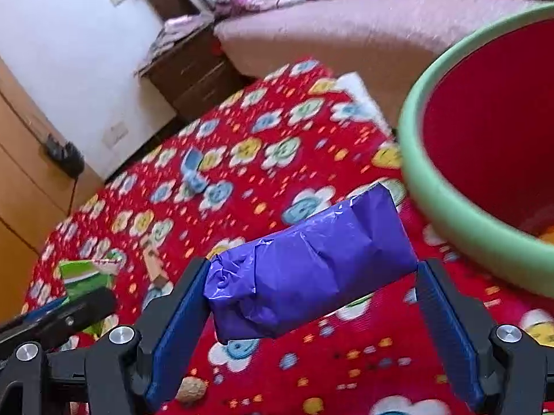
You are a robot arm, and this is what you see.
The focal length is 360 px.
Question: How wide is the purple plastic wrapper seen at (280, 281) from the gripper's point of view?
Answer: 30mm.

